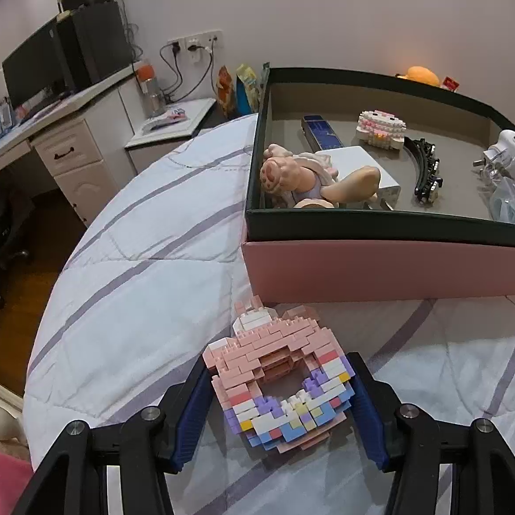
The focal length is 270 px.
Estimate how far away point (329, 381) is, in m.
0.092
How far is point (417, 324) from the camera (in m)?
0.125
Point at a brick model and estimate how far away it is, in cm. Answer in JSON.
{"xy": [269, 346], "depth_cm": 10.0}
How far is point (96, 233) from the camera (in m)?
0.170
